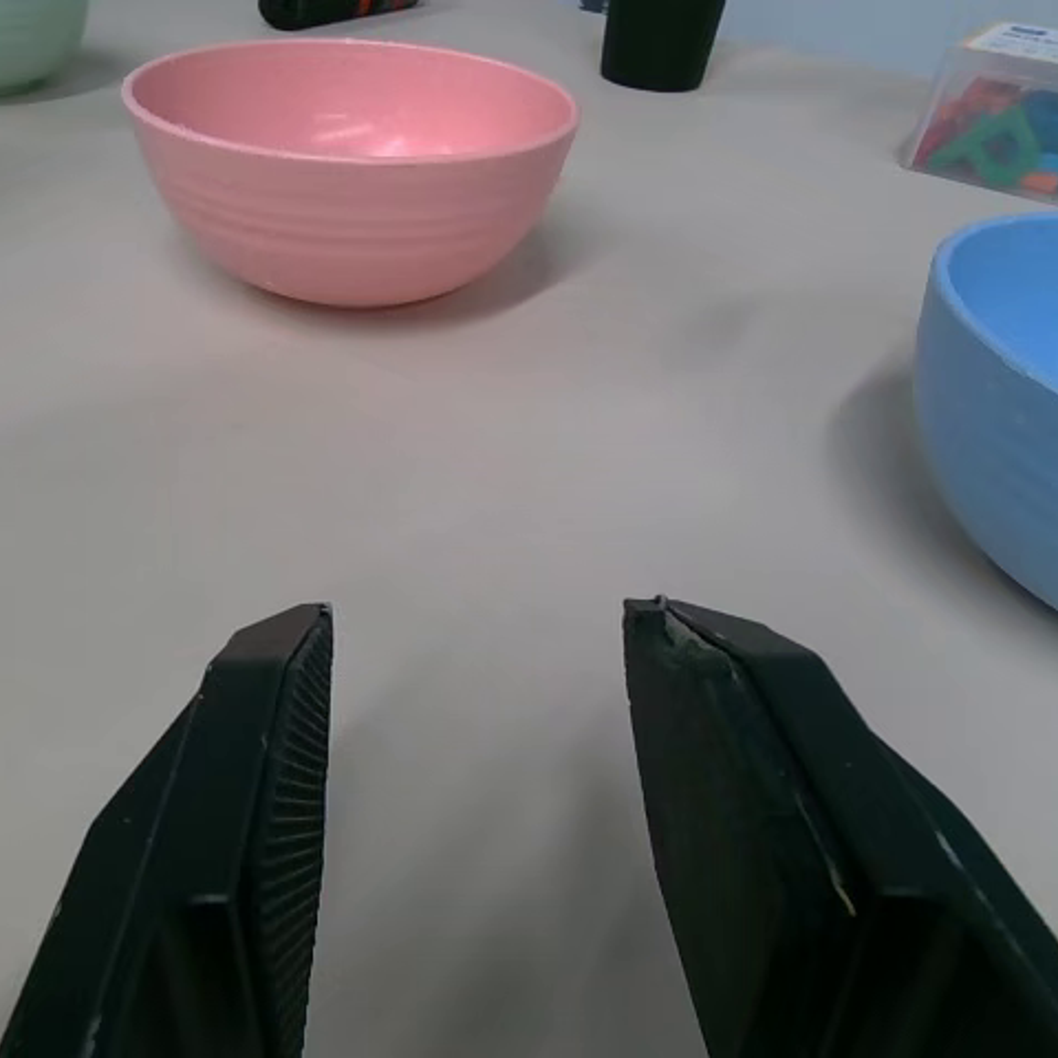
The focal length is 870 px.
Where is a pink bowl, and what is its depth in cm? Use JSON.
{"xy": [364, 192], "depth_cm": 20.8}
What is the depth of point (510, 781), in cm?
13.1
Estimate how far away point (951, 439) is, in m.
0.17
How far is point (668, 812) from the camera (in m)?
0.08
